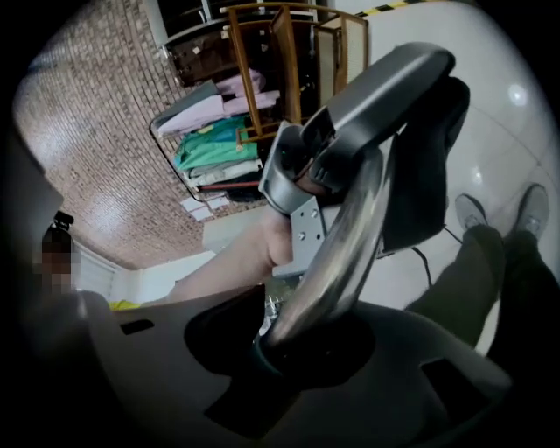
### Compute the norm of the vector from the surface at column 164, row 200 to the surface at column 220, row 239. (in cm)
90.6 cm.

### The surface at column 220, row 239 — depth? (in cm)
166.1 cm.

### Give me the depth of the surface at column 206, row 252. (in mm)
2480 mm.

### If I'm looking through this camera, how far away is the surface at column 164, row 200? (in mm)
1348 mm.

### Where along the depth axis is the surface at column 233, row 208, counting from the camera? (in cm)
177.5 cm.

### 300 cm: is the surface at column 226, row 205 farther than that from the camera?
No.

